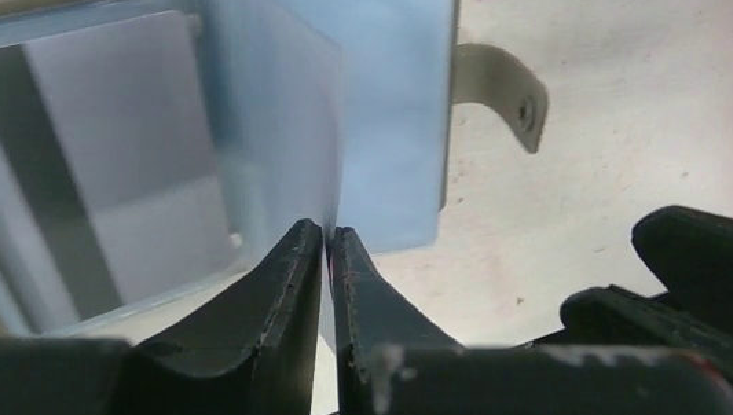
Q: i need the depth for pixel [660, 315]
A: 110 millimetres
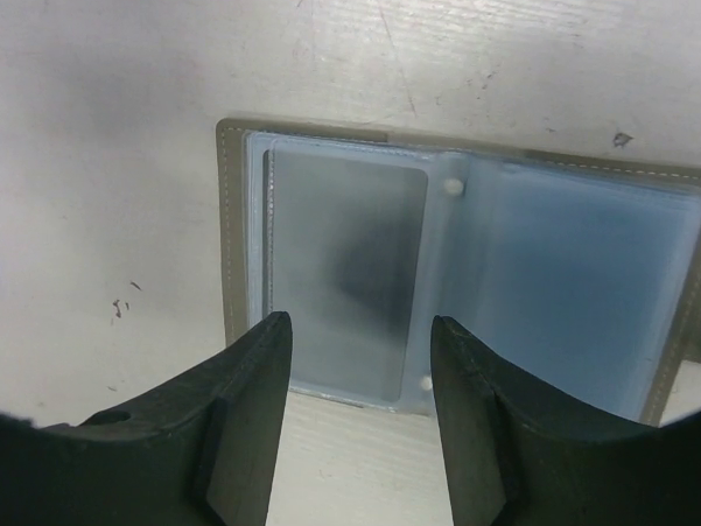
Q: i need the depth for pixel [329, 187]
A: 171 millimetres
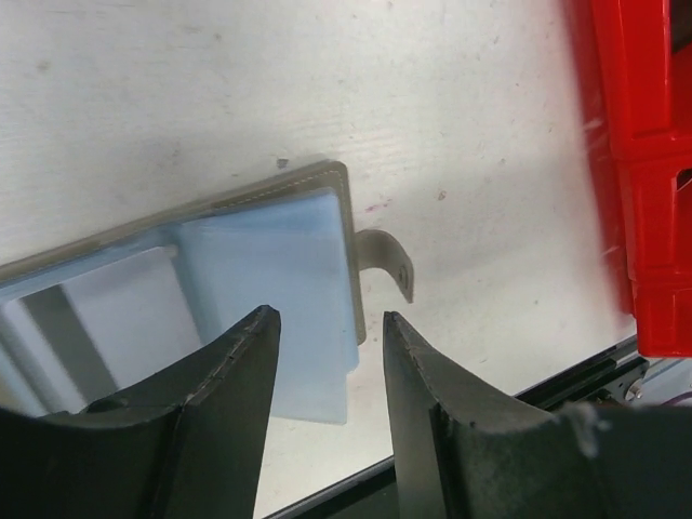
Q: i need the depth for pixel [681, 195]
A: 359 millimetres
